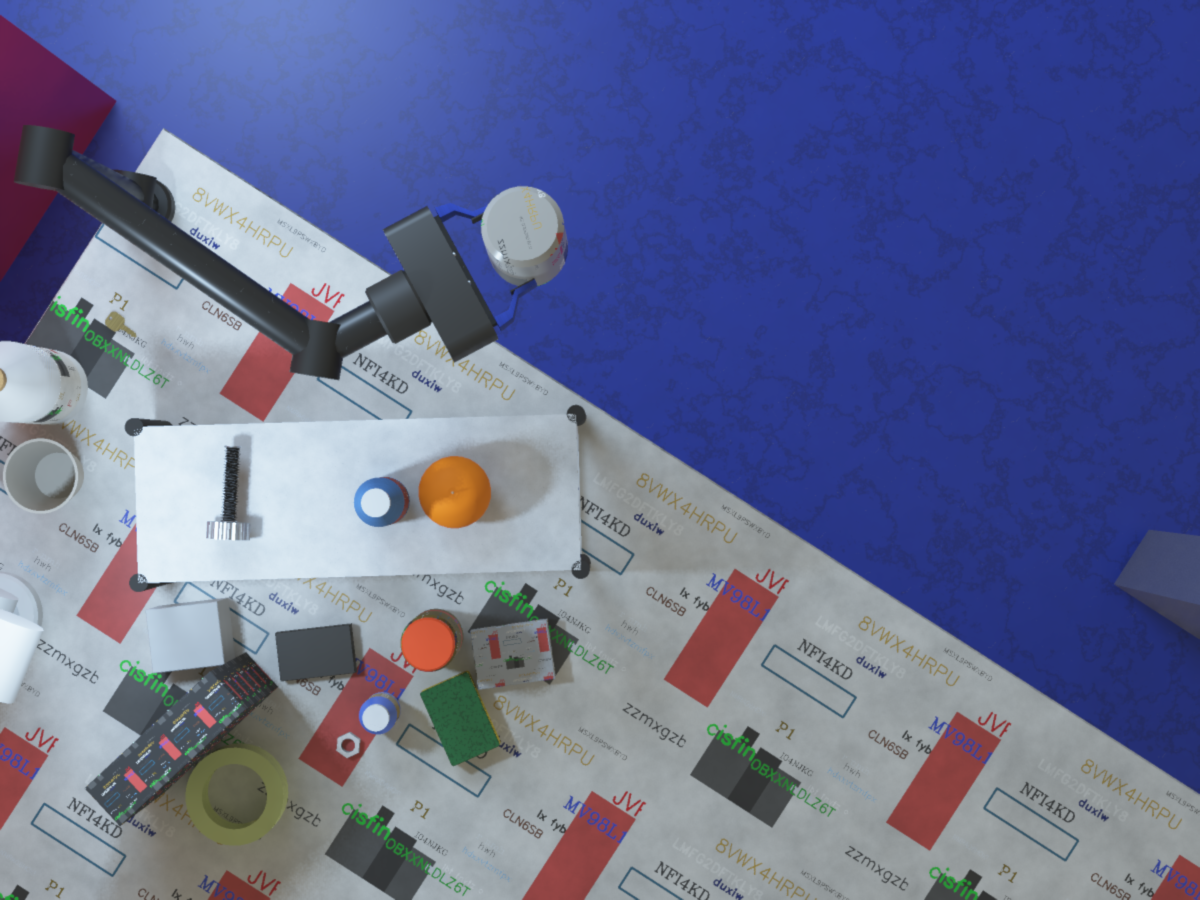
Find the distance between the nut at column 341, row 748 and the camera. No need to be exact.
about 3.1 m

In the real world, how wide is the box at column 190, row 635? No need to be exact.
about 0.1 m

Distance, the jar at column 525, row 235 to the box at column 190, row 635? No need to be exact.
about 0.7 m

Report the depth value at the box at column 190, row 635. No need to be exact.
about 3.0 m

